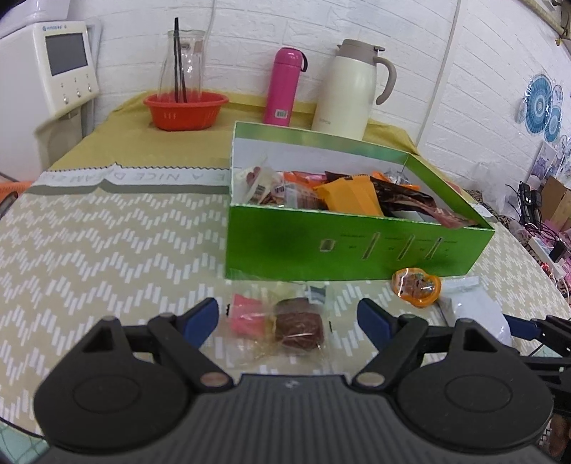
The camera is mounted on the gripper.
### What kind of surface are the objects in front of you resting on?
They are on a light, striped or wood-grain tabletop.

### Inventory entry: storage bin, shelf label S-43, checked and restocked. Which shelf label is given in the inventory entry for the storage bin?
S-43

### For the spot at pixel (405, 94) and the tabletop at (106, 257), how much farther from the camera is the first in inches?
~18.5 inches

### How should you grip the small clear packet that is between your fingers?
Gently, without crushing it

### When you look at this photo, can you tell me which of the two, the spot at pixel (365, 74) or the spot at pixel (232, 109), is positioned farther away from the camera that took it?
the spot at pixel (232, 109)

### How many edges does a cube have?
Twelve

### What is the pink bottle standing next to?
A cream-coloured jug

